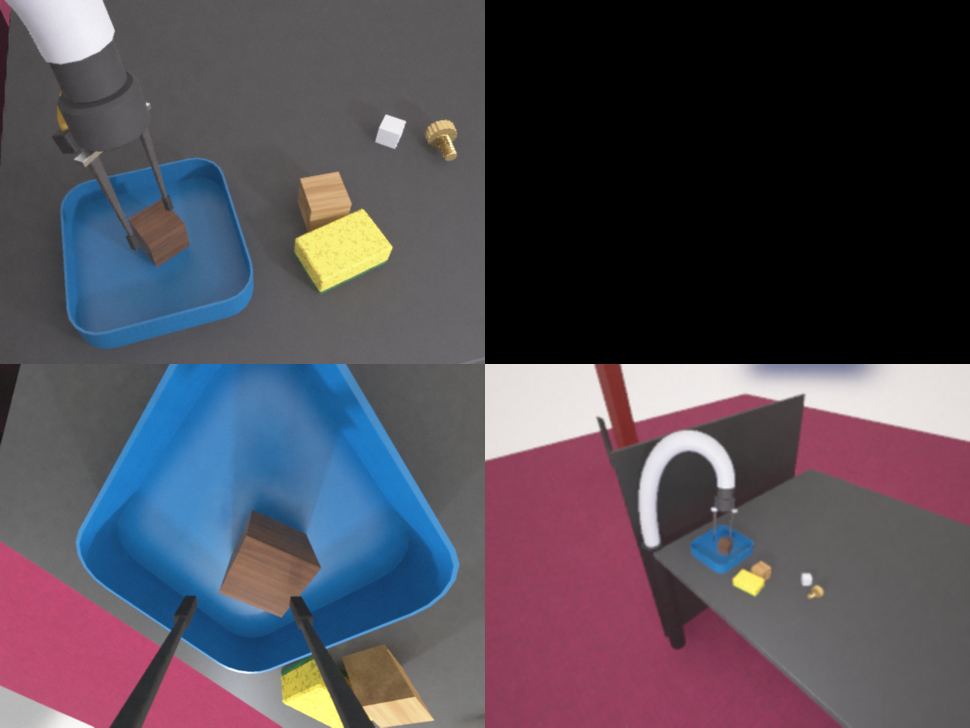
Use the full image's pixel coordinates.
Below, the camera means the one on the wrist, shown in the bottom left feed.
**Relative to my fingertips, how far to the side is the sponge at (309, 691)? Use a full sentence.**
The lateral shift required before the jaws line up with the sponge at (309, 691) is 0.072 meters right.

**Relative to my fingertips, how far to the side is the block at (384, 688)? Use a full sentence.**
The lateral shift required before the jaws line up with the block at (384, 688) is 0.134 meters right.

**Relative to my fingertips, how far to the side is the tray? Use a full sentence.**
The lateral shift required before the jaws line up with the tray is 0.027 meters right.

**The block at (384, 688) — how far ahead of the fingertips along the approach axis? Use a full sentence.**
The remaining forward travel before the fingers are even with the block at (384, 688) is 0.035 meters.

